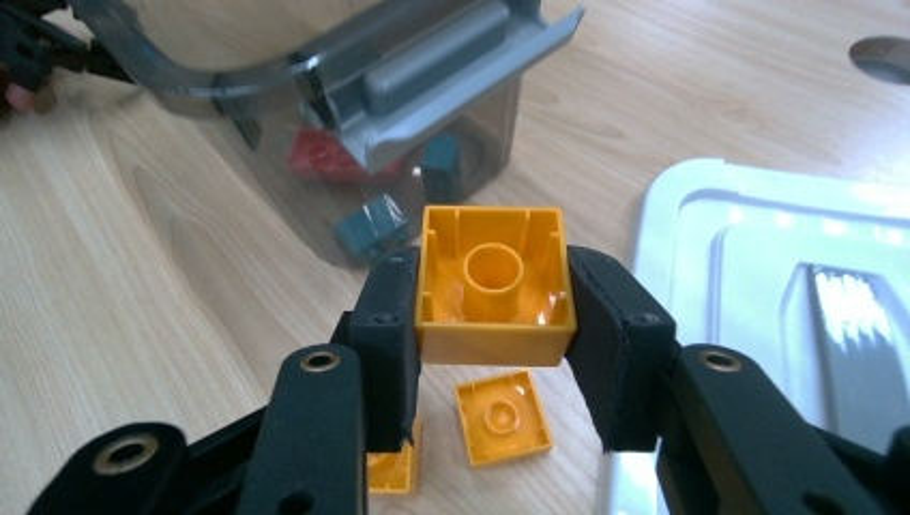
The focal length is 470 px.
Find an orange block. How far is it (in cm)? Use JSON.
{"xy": [501, 410], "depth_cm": 18.5}
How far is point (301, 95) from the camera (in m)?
0.125
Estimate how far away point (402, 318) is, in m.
0.076
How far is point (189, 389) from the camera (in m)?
0.213
